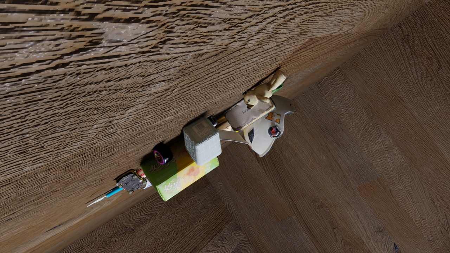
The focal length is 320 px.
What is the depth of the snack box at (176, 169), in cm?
104.5
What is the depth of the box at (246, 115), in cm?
112.6
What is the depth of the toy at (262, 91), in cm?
101.1
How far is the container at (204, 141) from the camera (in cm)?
95.4
